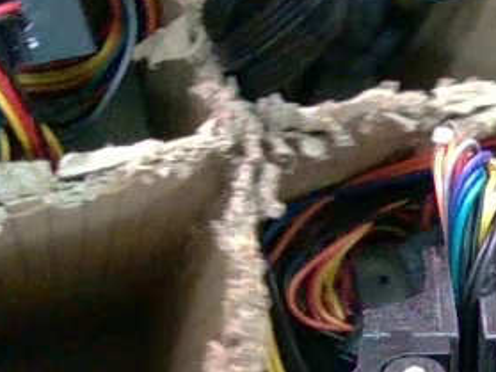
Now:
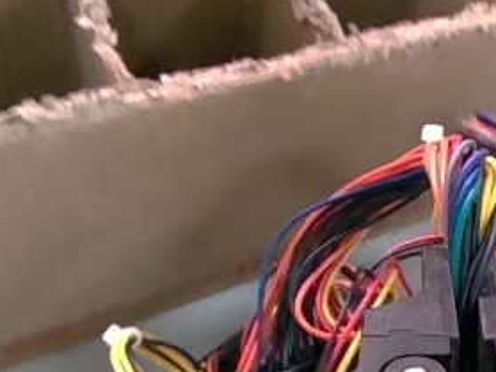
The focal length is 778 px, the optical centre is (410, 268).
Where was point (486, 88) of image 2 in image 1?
out of view
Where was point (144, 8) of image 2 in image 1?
out of view
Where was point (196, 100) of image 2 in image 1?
out of view
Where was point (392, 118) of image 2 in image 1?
out of view
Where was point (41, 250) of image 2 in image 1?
out of view
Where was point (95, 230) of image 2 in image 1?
out of view
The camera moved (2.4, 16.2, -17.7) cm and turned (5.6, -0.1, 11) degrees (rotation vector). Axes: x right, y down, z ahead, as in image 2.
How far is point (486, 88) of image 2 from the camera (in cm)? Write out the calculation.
Same point in image 1: out of view, so can't triangulate
Depth ≈ 37.2 cm
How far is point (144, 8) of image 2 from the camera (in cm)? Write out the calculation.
Same point in image 1: out of view, so can't triangulate
Depth ≈ 36.1 cm
